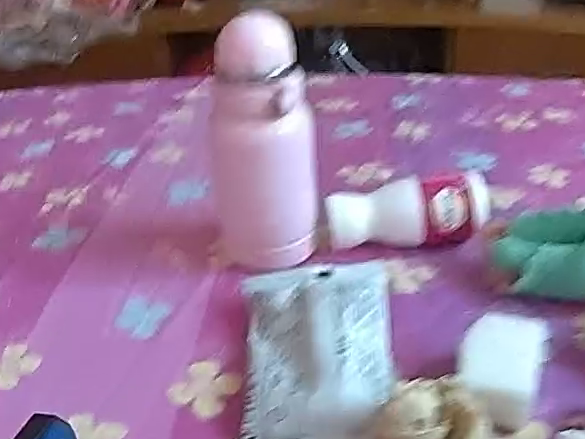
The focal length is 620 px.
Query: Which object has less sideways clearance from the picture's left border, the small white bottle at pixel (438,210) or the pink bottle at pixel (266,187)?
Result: the pink bottle
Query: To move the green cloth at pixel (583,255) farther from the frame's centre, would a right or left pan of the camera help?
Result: left
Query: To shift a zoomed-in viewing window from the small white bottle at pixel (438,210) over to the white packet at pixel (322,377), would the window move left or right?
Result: left
